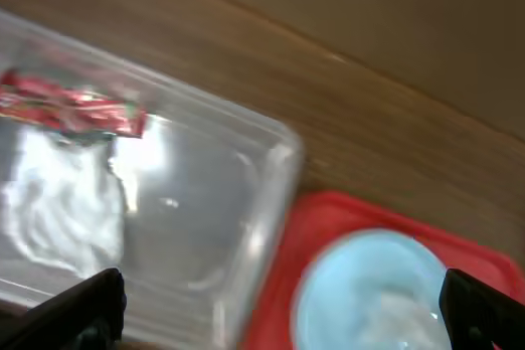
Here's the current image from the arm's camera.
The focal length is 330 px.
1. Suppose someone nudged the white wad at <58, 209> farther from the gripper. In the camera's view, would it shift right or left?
left
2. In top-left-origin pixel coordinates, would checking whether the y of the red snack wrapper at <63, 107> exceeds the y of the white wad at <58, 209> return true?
no
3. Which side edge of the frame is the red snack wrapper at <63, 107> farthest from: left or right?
right
